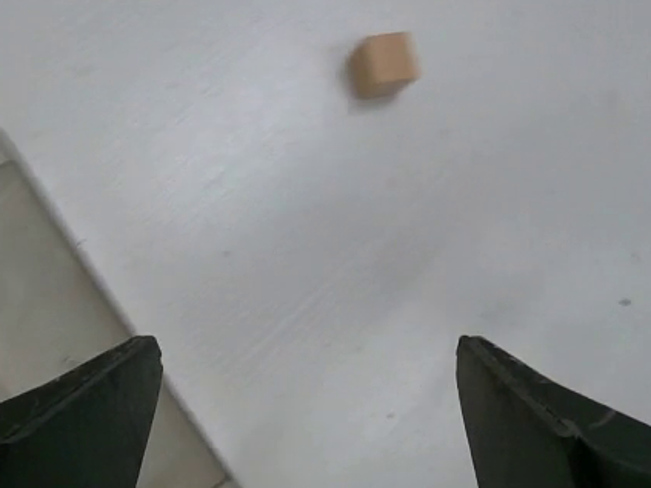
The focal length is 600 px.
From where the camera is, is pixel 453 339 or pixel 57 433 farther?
pixel 453 339

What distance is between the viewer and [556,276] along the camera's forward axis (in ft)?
1.403

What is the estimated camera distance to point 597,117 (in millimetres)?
450

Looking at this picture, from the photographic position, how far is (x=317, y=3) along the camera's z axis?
39.5 centimetres

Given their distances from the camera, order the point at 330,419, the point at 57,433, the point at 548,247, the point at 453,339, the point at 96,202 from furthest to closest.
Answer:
the point at 548,247 → the point at 453,339 → the point at 330,419 → the point at 96,202 → the point at 57,433

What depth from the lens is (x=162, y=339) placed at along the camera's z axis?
34.8 centimetres

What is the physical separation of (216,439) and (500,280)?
21.6cm

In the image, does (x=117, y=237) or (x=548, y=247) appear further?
(x=548, y=247)

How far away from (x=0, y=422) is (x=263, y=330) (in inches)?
10.89

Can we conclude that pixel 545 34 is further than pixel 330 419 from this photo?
Yes

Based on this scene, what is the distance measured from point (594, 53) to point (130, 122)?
0.337 m

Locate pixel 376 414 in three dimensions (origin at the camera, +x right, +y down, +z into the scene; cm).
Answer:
(3.3, 11.0, 38.0)

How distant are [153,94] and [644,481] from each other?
13.68 inches

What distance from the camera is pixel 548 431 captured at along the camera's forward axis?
0.085m

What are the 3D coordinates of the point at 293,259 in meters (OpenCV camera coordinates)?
(-0.020, 0.010, 0.374)

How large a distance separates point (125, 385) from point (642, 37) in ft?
1.590

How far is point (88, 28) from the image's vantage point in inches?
13.90

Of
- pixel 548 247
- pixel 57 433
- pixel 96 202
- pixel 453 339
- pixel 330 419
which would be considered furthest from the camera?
pixel 548 247

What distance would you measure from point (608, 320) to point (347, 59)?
0.265m

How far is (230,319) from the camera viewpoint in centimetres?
36.0

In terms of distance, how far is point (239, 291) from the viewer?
1.190 ft

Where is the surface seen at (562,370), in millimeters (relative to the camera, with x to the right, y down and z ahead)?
(169, 90, 422)

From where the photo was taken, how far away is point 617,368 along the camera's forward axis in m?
0.436
